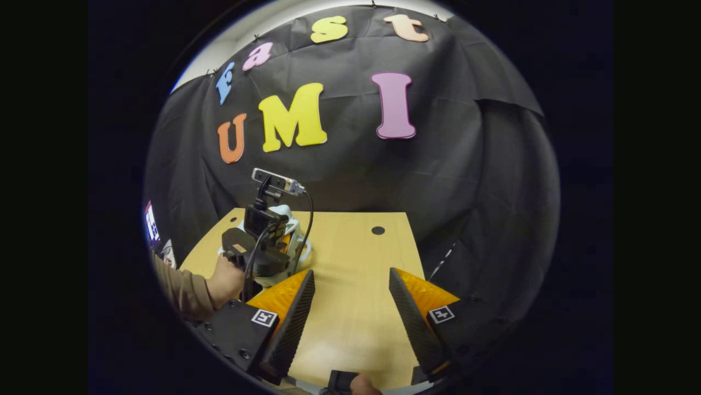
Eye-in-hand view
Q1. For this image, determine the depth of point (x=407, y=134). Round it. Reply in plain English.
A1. Point (x=407, y=134) lies at roughly 66 centimeters from the camera.

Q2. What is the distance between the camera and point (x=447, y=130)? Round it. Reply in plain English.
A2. Relative to the camera, point (x=447, y=130) sits at a depth of 64 centimeters.

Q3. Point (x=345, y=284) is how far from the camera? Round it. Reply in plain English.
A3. From the viewpoint of this photo, point (x=345, y=284) is 53 centimeters away.

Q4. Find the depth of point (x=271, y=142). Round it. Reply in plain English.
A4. In camera coordinates, point (x=271, y=142) has a depth of 77 centimeters.

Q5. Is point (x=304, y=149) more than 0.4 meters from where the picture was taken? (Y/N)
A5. Y

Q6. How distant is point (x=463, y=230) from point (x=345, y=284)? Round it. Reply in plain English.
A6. The real-world distance between point (x=345, y=284) and point (x=463, y=230) is approximately 82 centimeters.

